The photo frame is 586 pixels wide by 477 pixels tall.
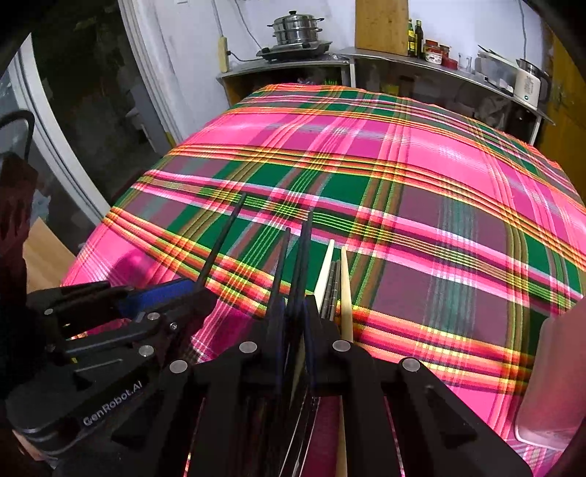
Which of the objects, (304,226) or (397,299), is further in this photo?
(304,226)

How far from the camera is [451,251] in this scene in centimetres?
13.2

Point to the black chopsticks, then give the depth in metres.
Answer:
(303,250), 0.149 metres

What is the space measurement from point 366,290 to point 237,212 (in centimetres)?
12.2

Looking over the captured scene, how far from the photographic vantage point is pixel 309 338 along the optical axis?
3.32 inches

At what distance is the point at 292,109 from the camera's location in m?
0.323

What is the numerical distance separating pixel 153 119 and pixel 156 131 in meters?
0.143

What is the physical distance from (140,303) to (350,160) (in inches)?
8.37

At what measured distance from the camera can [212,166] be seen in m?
0.245

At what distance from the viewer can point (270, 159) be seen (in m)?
0.231

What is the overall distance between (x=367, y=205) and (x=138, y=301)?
0.577ft

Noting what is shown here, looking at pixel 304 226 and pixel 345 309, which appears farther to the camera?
pixel 304 226

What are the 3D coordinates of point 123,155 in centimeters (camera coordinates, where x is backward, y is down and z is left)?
(-210.9, -115.8, 211.8)

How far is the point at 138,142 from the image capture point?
85.34 inches

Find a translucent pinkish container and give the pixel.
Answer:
(549, 374)

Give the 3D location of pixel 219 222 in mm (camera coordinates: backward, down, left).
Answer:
(-186, -20, 61)

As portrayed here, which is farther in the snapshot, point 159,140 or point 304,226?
point 159,140

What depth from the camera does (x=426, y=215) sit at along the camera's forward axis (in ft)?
0.498

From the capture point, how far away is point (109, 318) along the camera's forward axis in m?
0.106
